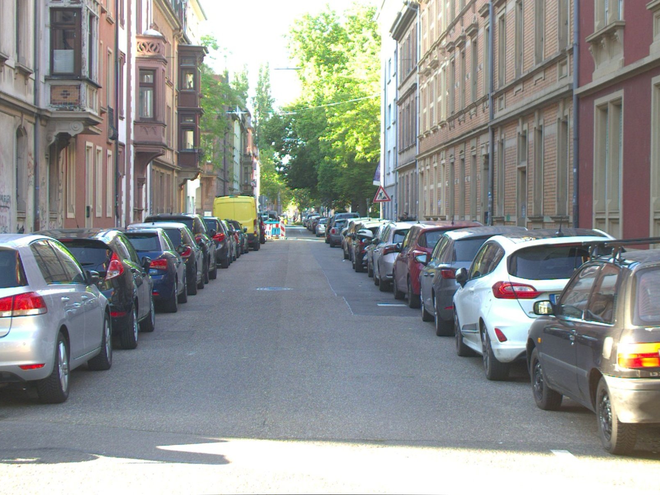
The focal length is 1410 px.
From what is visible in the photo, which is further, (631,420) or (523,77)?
(523,77)

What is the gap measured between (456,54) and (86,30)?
71.8ft

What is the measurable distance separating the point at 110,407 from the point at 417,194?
62.5 meters

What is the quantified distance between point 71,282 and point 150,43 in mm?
42912

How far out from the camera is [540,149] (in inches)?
1366

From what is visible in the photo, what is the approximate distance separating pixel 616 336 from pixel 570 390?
1801 millimetres

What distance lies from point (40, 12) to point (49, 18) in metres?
1.11

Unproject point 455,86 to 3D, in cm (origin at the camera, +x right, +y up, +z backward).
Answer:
(485, 620, -5467)

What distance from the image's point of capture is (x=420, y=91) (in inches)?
2736

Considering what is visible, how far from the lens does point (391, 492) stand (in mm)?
8287

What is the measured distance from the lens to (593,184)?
28.4 m

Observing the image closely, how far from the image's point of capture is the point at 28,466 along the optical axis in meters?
8.98

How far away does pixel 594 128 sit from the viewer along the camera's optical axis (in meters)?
28.5

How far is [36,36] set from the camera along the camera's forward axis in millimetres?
33020

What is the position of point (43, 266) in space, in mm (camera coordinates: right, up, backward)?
(-2415, -158, -11905)

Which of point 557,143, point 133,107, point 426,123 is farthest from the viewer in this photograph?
point 426,123

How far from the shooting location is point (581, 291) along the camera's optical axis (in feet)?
36.8

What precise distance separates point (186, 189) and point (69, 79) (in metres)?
38.2

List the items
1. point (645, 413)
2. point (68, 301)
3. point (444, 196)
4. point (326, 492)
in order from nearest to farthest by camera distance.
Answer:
1. point (326, 492)
2. point (645, 413)
3. point (68, 301)
4. point (444, 196)

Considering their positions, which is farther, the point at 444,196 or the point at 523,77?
the point at 444,196

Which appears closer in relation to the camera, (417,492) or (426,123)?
(417,492)

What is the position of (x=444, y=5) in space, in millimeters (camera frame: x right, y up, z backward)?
(4829, 10087, -59423)

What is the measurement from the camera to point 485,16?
1812 inches
